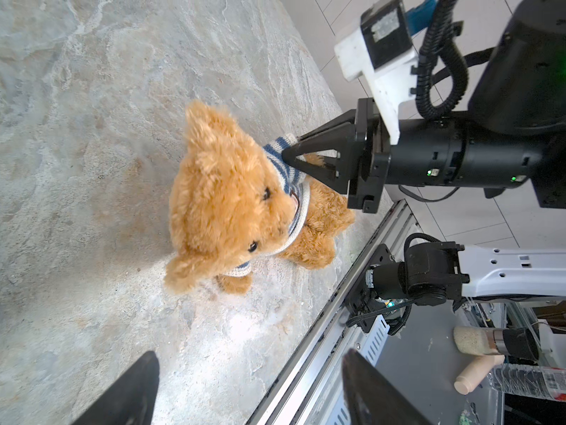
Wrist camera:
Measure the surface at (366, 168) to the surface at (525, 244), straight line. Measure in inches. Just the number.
25.9
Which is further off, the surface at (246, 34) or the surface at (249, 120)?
surface at (246, 34)
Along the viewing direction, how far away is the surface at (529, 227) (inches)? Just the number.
24.8
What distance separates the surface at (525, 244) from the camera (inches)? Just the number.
25.5
